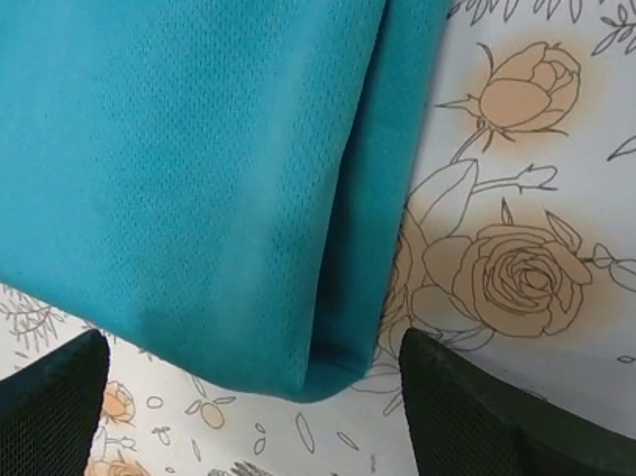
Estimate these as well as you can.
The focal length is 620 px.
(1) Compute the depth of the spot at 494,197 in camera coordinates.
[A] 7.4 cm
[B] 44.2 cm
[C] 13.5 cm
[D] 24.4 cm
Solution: C
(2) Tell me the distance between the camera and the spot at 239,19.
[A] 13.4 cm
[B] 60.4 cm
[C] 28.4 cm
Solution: A
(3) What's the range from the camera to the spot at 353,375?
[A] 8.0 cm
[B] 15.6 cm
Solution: B
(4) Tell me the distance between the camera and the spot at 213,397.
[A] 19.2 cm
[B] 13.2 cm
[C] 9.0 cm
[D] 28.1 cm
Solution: A
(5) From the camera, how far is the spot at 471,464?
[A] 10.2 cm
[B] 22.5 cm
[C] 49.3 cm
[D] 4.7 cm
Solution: A
